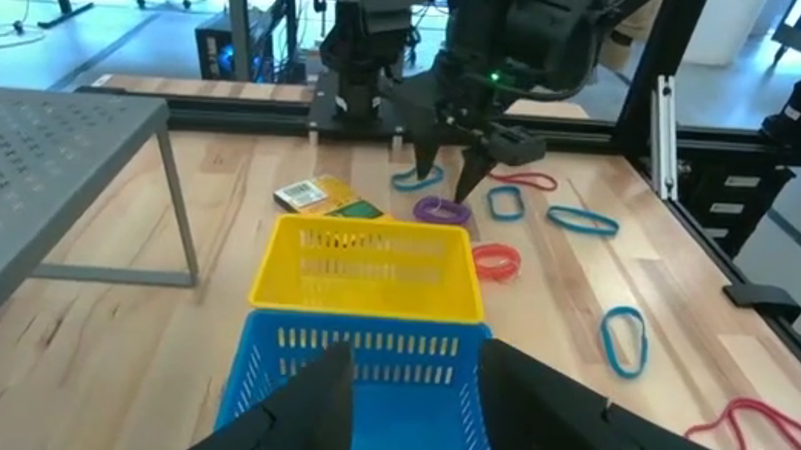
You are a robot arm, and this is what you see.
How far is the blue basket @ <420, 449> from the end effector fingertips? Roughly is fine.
Estimated at 22 cm.

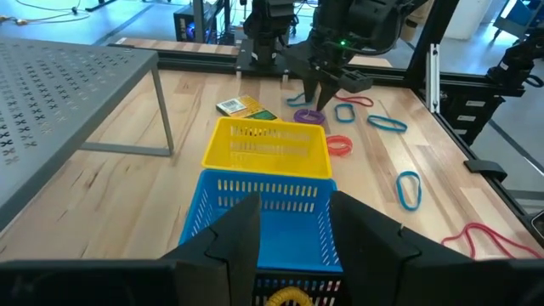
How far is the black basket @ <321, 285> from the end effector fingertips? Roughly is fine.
Estimated at 16 cm.

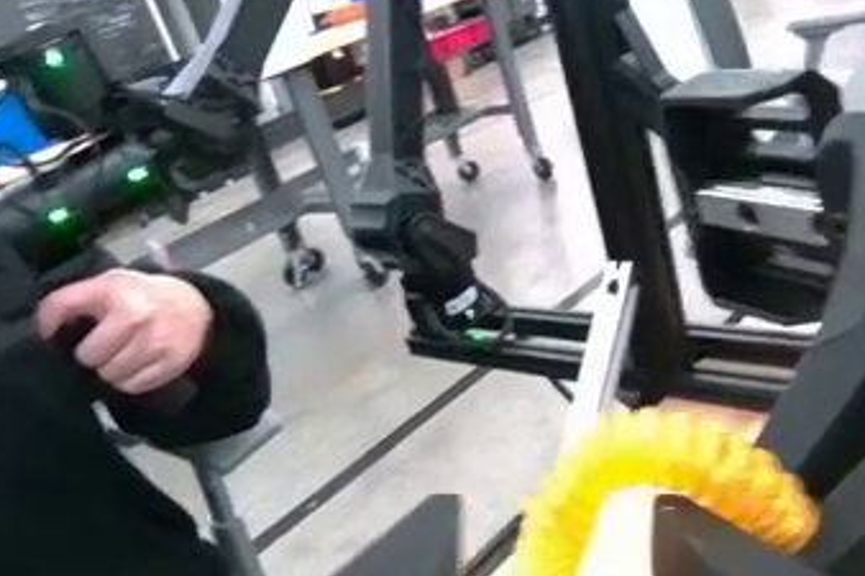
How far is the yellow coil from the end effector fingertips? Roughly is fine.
Estimated at 2 cm.

